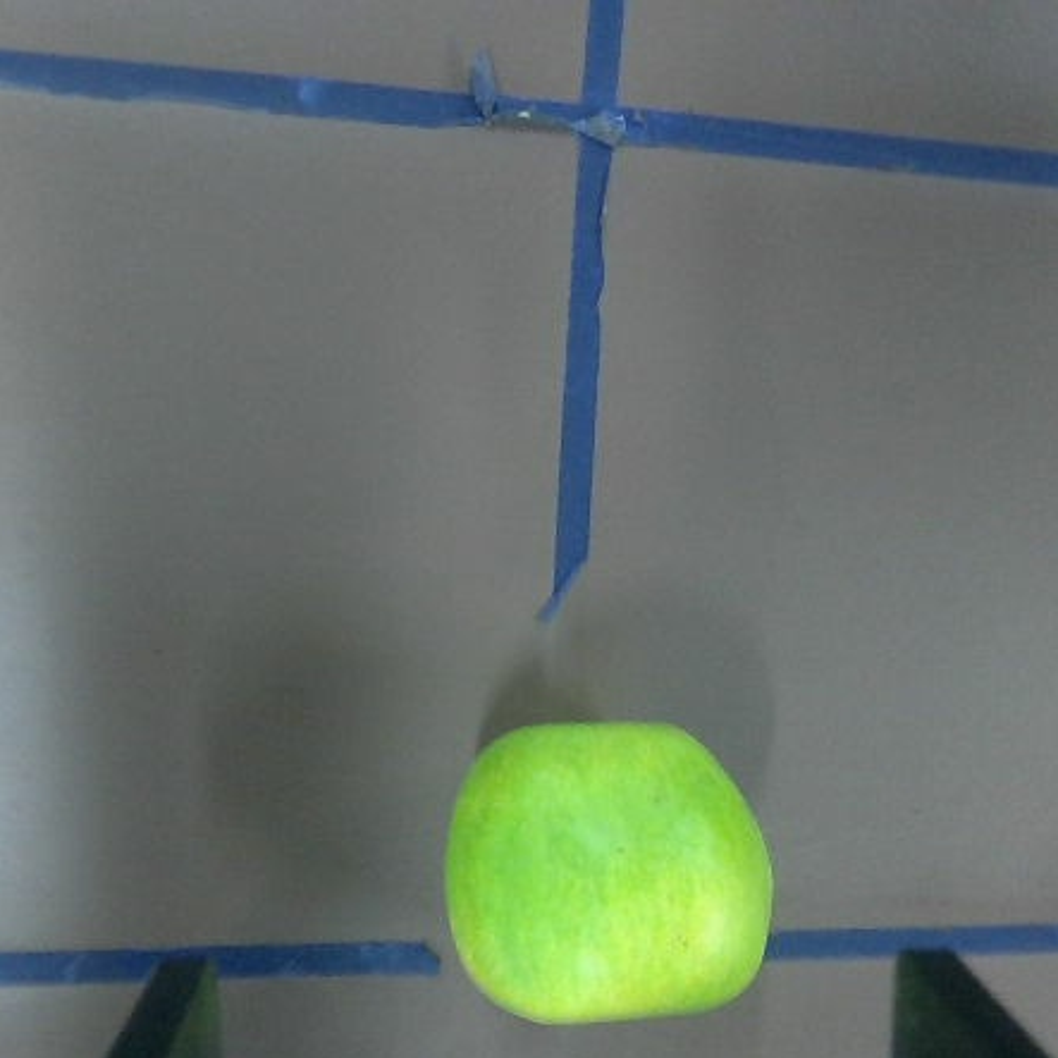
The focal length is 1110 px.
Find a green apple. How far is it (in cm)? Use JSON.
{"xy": [607, 858], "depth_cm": 25.8}
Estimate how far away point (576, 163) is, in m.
0.300
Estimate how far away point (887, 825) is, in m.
0.337
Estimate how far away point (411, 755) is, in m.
0.314
